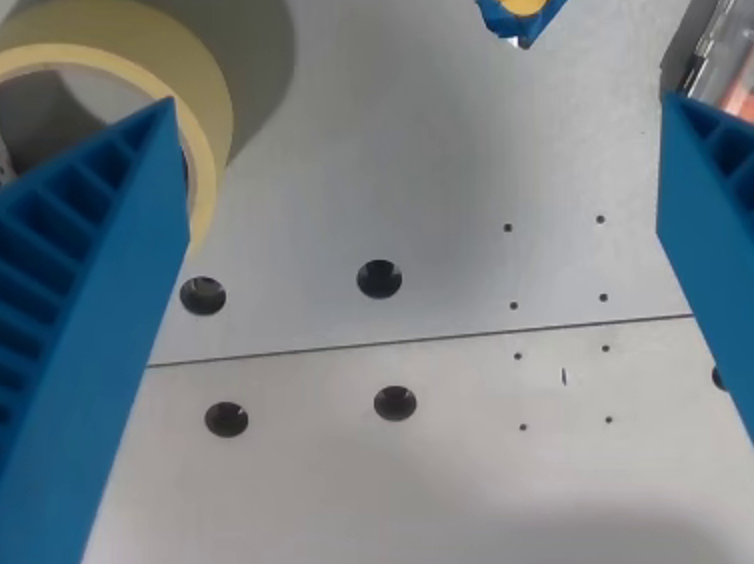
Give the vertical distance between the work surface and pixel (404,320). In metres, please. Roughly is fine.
0.00
